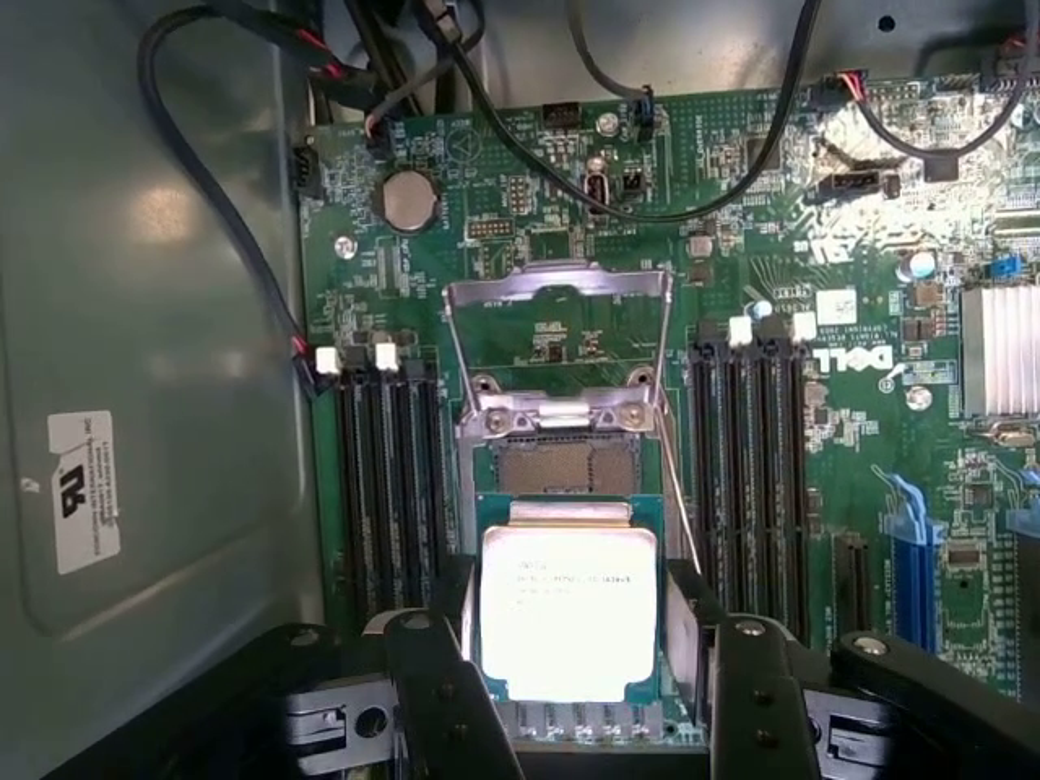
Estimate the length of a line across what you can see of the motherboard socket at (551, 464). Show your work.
True size ≈ 5.0 cm
Opposite edges: (496, 464), (641, 464)
Apparent size = 641 - 496 = 145 px
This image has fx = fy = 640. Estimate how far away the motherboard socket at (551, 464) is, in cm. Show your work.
Depth = focal length · true size / apparent size = 640 · 5.0 / 145 = 22.1 cm
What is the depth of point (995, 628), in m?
0.218
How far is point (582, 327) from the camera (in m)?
0.223
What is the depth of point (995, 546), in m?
0.217
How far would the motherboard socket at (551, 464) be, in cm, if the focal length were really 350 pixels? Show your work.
Depth = focal length · true size / apparent size = 350 · 5.0 / 145 = 12.1 cm
